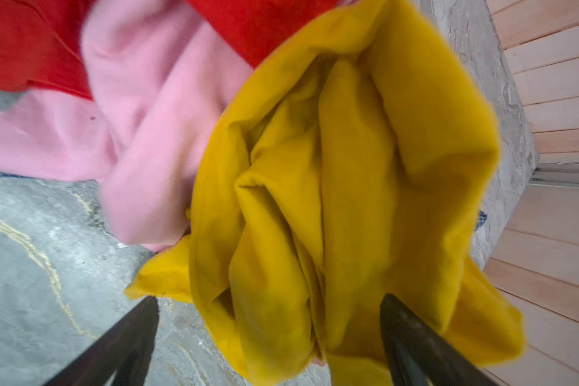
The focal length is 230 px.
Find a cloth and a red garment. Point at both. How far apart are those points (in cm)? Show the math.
Cloth: at (349, 163), depth ≈ 9.0 cm
Red garment: at (255, 10), depth ≈ 8.5 cm
Gap in the image plane ≈ 6.5 cm
Depth gap = 9.0 − 8.5 = 0.5 cm
Distance = √(gap in the image plane² + depth gap²) = √(6.5² + 0.5²) = 6.5 cm
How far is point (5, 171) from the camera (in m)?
0.134
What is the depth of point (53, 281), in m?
0.177
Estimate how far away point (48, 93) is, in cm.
14.1
